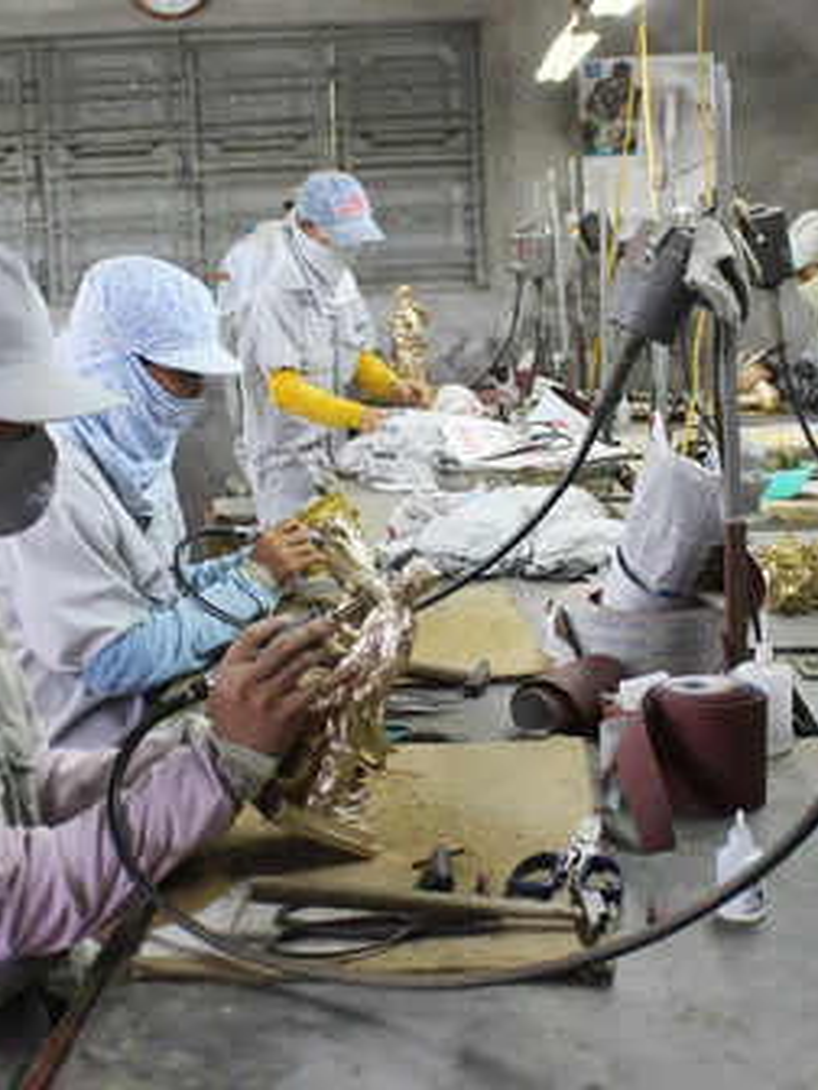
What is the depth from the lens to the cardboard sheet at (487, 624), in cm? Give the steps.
Edges: (410, 657), (546, 657)
Real size across the line of sight ~ 25.4 cm
Size in the image = 546 - 410 = 136 px
Focal length ~ 1490 px
Depth = focal length * real size / size in the image = 1490 * 25.4 / 136 = 278.3 cm
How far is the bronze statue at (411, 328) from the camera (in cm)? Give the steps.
Edges: (410, 286), (408, 379)
Real size across the line of sight ~ 38.3 cm
Size in the image = sqrt((410 - 408)**2 + (379 - 286)**2) = 93 px
Depth = focal length * real size / size in the image = 1490 * 38.3 / 93 = 613.6 cm
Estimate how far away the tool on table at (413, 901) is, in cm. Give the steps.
Edges: (247, 888), (581, 914)
Real size across the line of sight ~ 35.9 cm
Size in the image = sqrt((581 - 247)**2 + (914 - 888)**2) = 335 px
Depth = focal length * real size / size in the image = 1490 * 35.9 / 335 = 159.7 cm
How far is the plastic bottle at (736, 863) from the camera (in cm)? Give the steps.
Edges: (737, 812), (742, 924)
Real size across the line of sight ~ 12.5 cm
Size in the image = sqrt((742 - 737)**2 + (924 - 812)**2) = 112 px
Depth = focal length * real size / size in the image = 1490 * 12.5 / 112 = 166.3 cm
